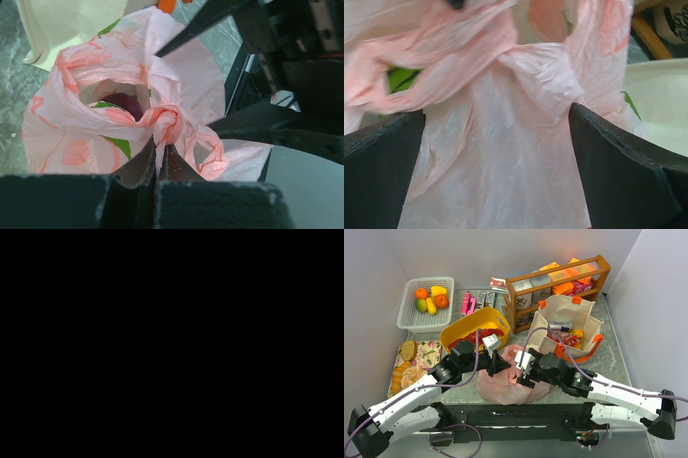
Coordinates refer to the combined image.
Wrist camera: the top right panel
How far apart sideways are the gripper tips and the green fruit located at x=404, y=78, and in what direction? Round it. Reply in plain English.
Lining my fingers up with the green fruit located at x=404, y=78 takes a sideways move of 0.04 metres left.

